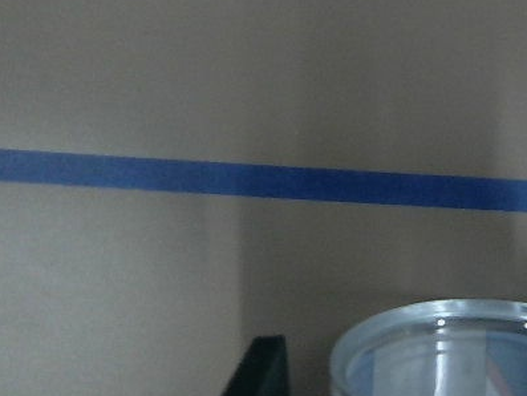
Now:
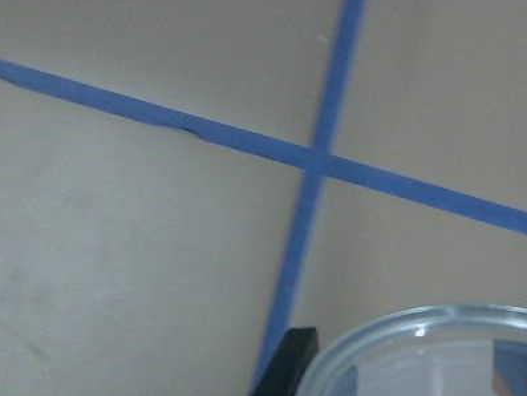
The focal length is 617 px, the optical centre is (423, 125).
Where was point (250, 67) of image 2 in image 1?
out of view
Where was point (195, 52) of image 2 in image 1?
out of view
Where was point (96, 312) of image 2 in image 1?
out of view
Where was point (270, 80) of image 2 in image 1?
out of view
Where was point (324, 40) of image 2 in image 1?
out of view
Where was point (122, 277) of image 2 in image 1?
out of view
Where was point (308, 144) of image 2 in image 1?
out of view
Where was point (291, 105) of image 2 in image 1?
out of view
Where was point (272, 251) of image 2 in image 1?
out of view
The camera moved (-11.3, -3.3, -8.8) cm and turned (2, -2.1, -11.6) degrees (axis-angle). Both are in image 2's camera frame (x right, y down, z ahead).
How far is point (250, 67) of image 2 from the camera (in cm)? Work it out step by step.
Same point in image 1: out of view, so can't triangulate
Depth by eye: about 28.8 cm
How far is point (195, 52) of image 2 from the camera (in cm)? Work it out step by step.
Same point in image 1: out of view, so can't triangulate
Depth by eye: about 28.9 cm
